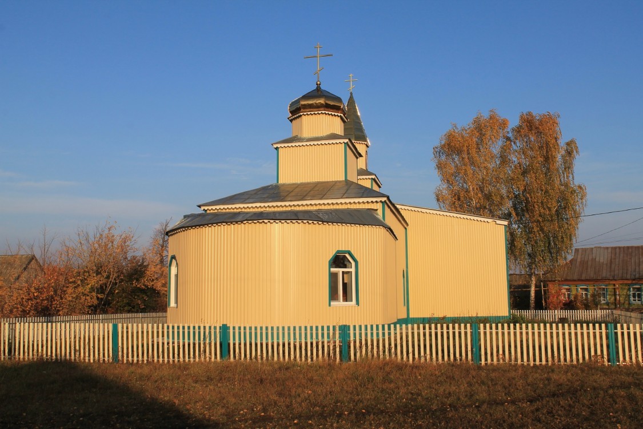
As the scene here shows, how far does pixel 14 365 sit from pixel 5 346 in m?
1.35

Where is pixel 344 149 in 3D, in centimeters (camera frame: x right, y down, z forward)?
(76, -214, 1875)

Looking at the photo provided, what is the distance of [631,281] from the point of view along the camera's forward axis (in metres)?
32.2

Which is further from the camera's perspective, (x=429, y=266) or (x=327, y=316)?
(x=429, y=266)

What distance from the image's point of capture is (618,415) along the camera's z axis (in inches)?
277

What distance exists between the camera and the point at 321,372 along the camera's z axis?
10.3 m

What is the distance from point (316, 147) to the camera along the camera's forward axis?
19.0 metres

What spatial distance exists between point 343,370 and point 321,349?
1.37 m

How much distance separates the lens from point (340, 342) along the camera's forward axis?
1173cm

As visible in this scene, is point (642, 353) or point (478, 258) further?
point (478, 258)

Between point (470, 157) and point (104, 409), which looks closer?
point (104, 409)

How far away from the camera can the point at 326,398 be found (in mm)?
8336

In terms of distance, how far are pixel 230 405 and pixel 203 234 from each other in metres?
6.72

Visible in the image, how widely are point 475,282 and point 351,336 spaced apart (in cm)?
831

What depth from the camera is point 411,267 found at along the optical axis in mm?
19297

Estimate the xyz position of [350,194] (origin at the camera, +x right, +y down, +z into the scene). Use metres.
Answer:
(0.85, -0.59, 16.50)

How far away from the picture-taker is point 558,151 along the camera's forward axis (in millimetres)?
31125

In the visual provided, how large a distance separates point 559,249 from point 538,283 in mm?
6734

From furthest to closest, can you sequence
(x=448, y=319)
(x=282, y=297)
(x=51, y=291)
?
(x=51, y=291), (x=448, y=319), (x=282, y=297)

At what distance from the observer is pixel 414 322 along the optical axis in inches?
736

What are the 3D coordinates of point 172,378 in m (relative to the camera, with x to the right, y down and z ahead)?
(-2.63, 2.89, 10.00)

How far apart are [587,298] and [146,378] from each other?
29026 mm

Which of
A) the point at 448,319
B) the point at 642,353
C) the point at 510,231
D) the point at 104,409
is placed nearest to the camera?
the point at 104,409
